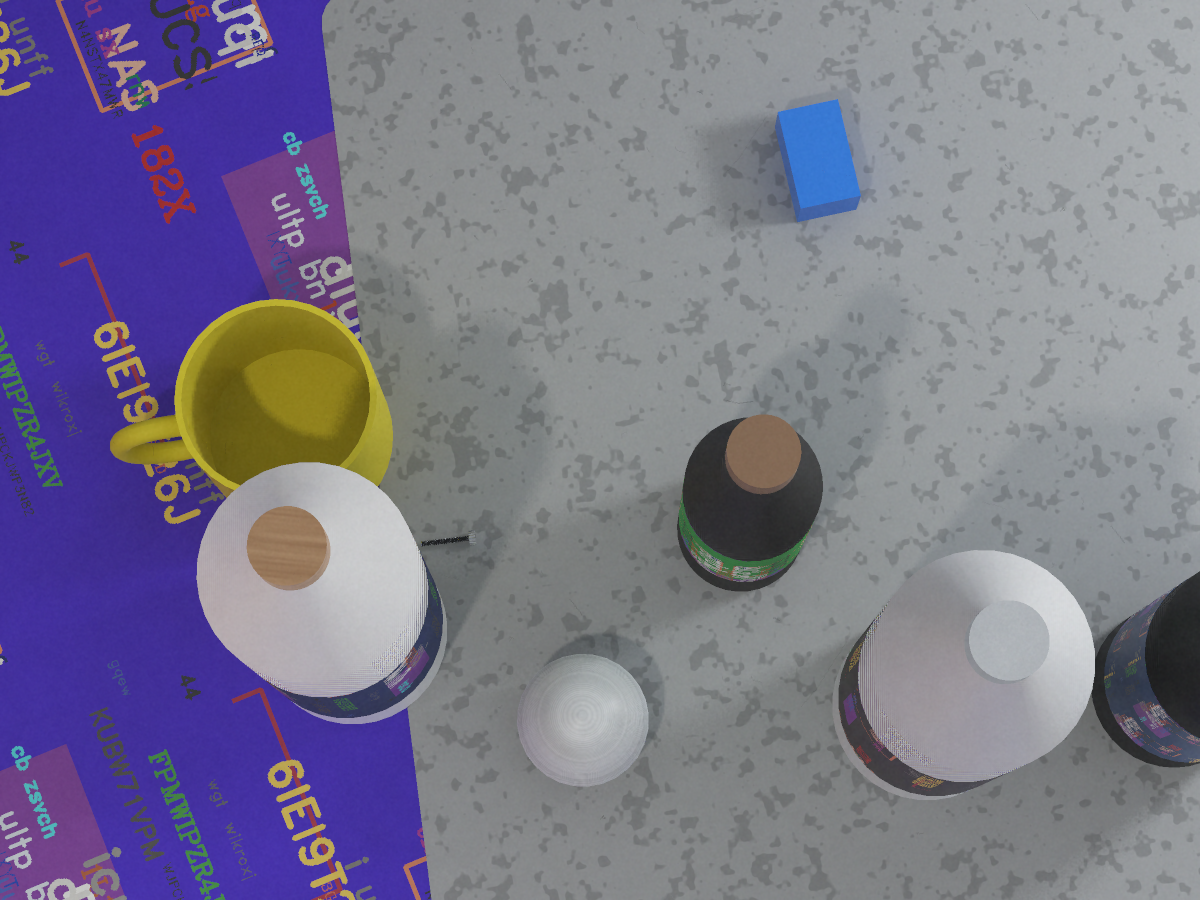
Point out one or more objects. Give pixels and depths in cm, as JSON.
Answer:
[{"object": "bottle", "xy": [964, 676], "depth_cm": 118.5}]

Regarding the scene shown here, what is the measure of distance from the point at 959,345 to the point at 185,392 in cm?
37.1

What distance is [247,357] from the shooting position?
1473mm

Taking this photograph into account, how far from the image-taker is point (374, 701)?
4.508 feet

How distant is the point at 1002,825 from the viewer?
4.778ft

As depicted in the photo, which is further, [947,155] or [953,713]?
[947,155]

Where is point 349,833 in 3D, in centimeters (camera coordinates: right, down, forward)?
(-11.7, 17.9, 145.7)

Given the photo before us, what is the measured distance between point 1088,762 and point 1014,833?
48 millimetres

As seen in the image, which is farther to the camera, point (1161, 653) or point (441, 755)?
point (441, 755)

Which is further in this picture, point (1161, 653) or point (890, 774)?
point (890, 774)

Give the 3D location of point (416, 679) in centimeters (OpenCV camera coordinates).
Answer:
(-8.3, 10.3, 140.5)

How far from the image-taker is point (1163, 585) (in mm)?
1474

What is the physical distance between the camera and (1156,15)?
1519 millimetres

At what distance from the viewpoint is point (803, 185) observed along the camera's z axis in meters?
1.477

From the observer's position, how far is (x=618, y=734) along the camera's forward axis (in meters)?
1.409

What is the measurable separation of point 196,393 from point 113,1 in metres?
0.222

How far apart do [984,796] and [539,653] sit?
0.219 metres

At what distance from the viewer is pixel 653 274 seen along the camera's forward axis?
1499mm
